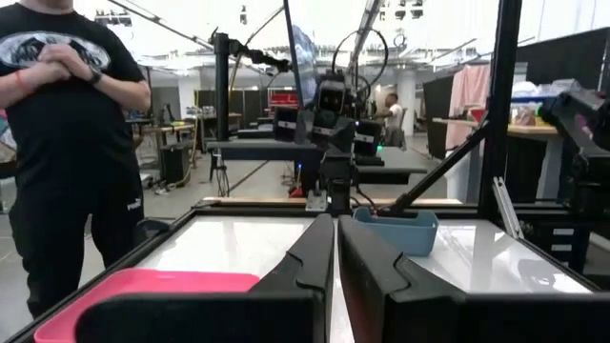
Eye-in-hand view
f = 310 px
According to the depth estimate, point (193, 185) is 175.4 in from the camera.
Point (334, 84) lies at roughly 21.1 in from the camera.
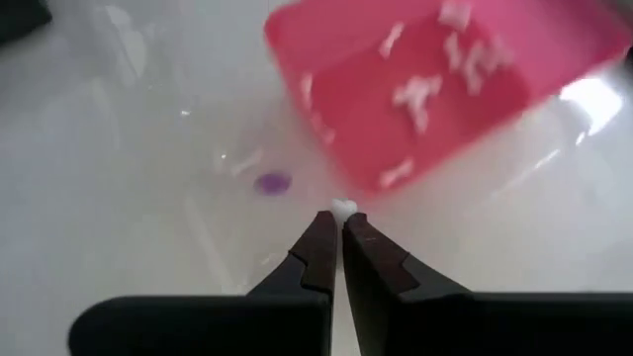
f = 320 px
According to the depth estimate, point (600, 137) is 9.3 in from the camera.
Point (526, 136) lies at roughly 9.3 in from the camera.
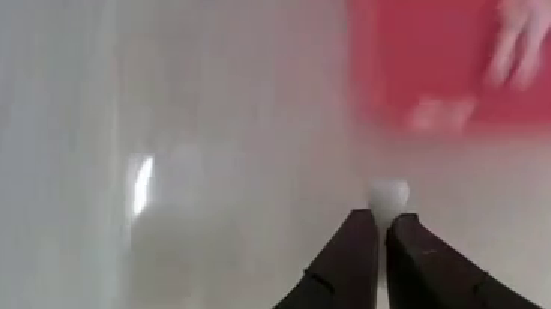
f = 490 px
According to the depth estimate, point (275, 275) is 7.4 in from the camera.
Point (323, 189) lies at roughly 7.6 in from the camera.
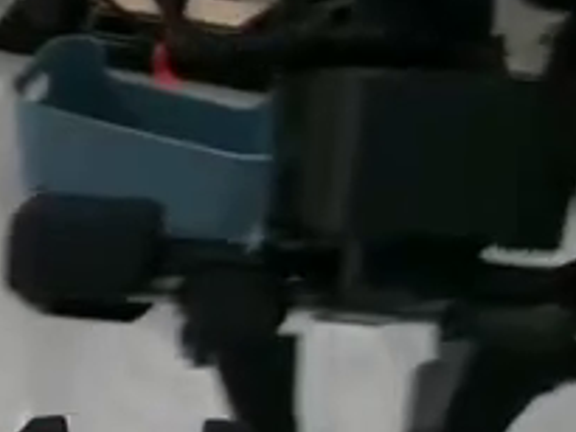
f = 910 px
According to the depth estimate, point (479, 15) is 9.8 in from the camera.
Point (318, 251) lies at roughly 9.4 in from the camera.
